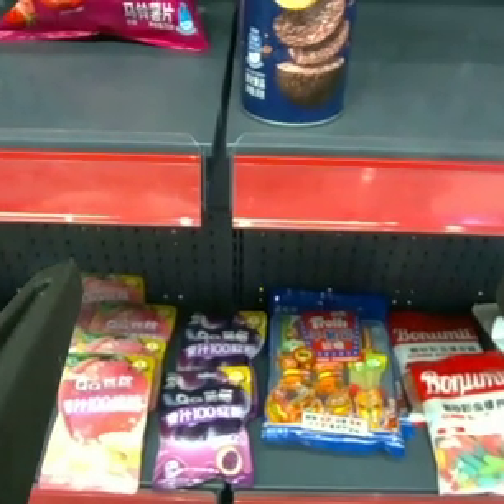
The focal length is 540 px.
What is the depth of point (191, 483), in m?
0.578
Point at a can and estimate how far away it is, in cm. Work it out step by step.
Location: (295, 32)
Edges: (242, 62), (348, 62)
Size in pixels = 348 - 242 = 106 px
Physical size ~ 6.0 cm
Depth = focal length * physical size / size in pixels = 540 * 6.0 / 106 = 30.6 cm
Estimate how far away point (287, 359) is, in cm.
66.7
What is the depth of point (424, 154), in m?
0.293
